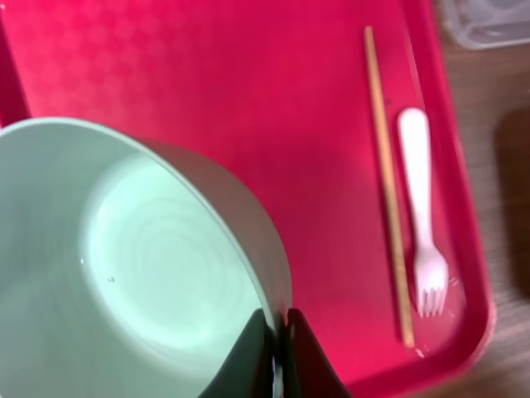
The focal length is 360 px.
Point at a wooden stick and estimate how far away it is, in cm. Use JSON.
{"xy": [374, 77], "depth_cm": 25.8}
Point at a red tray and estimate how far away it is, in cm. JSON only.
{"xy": [228, 77], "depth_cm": 24.7}
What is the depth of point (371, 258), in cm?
26.8
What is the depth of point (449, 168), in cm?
26.4
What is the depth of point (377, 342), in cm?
27.1
